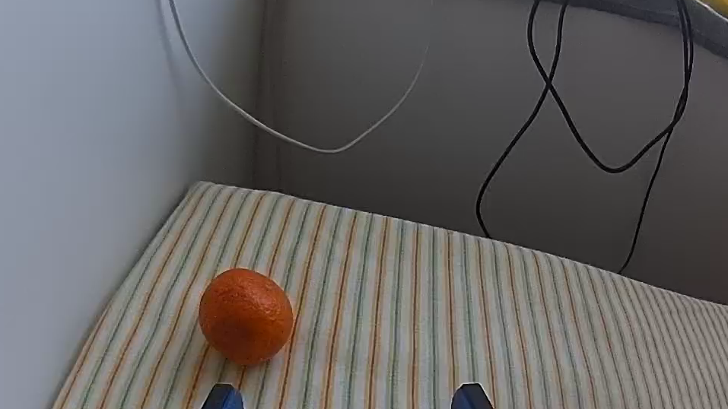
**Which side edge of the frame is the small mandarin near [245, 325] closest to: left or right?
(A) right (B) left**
(B) left

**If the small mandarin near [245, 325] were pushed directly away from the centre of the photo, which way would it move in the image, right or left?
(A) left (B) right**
(A) left

